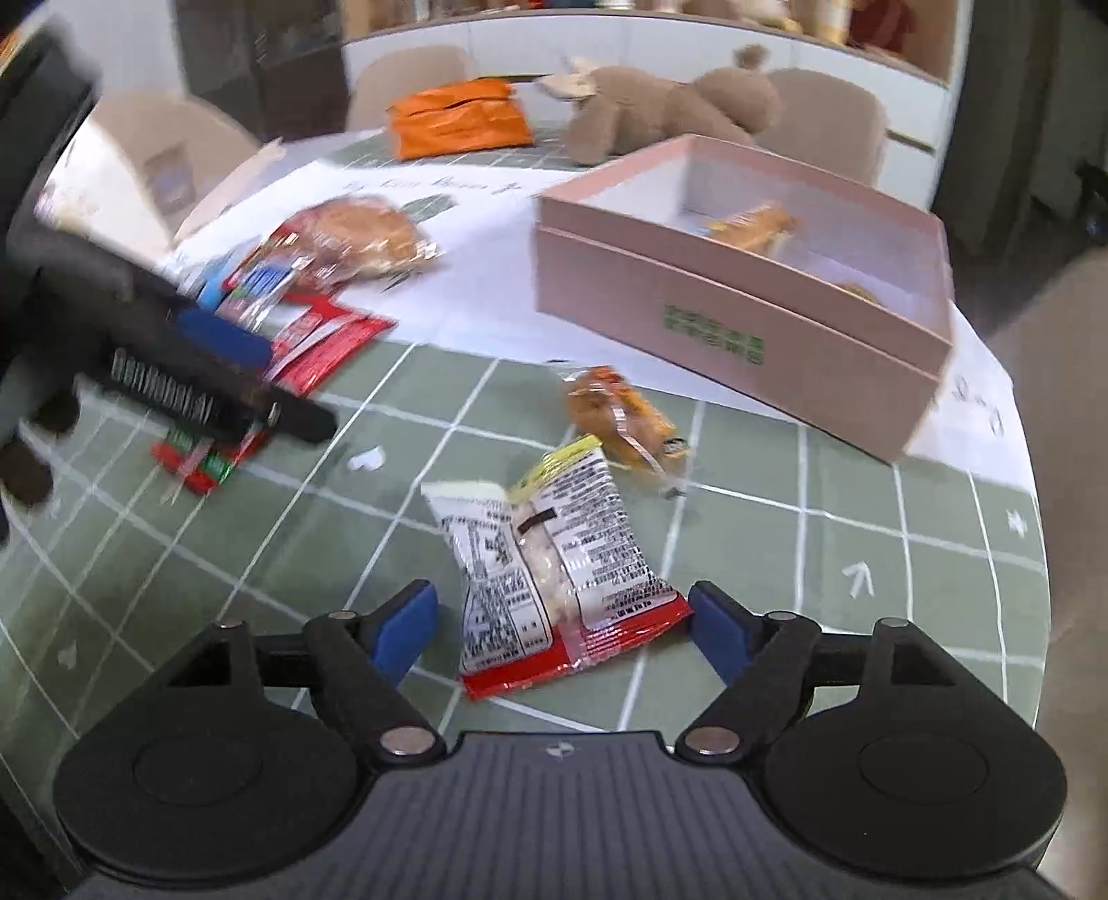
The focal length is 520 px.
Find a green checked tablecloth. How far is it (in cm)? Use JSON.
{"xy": [208, 541], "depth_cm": 17.8}
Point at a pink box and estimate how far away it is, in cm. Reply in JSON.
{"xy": [735, 305], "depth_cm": 19.9}
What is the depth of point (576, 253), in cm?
23.1
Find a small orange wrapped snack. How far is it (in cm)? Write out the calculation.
Pixel: (620, 416)
Edges: (568, 375), (680, 478)
Size in pixels = sqrt((680 - 568)^2 + (478 - 375)^2) = 152 px
Actual size ≈ 6.1 cm
Depth = focal length * actual size / size in pixels = 520 * 6.1 / 152 = 20.9 cm
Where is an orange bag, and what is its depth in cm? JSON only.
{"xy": [458, 118], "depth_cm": 47.5}
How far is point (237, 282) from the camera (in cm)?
28.0
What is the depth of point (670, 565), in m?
0.172
